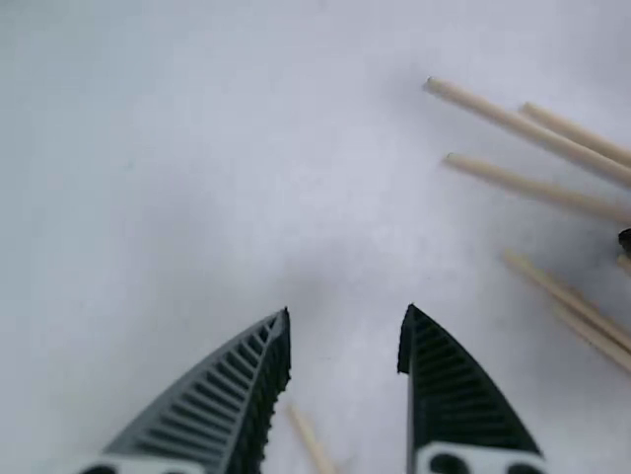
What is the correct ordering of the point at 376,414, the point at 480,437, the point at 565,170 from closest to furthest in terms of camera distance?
the point at 480,437 < the point at 376,414 < the point at 565,170

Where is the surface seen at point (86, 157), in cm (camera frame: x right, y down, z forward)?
(-13.9, -4.8, 27.2)

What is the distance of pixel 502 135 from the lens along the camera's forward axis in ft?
0.77

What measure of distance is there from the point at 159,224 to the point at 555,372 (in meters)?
0.20

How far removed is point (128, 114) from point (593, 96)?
27.1 centimetres

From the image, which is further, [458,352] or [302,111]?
[302,111]

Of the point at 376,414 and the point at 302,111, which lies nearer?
the point at 376,414

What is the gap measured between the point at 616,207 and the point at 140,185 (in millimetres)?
246

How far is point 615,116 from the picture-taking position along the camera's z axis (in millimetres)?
232

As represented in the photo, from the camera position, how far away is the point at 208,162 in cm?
25.6

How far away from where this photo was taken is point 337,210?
9.03 inches

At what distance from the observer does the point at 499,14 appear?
27.7 cm

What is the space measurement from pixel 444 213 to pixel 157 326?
5.91 inches

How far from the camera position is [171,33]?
313 mm

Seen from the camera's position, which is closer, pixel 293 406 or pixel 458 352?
pixel 458 352

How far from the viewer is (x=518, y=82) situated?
25.1 centimetres

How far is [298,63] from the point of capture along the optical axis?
0.925 ft

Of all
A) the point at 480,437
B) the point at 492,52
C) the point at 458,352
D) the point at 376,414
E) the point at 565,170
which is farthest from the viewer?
the point at 492,52

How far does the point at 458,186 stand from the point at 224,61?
0.17 meters

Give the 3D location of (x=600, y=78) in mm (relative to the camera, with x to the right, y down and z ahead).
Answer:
(156, -86, 244)

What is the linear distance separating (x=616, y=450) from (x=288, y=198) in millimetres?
177

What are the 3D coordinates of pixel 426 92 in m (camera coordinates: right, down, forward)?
(0.064, -0.083, 0.257)

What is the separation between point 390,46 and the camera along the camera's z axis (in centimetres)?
27.7
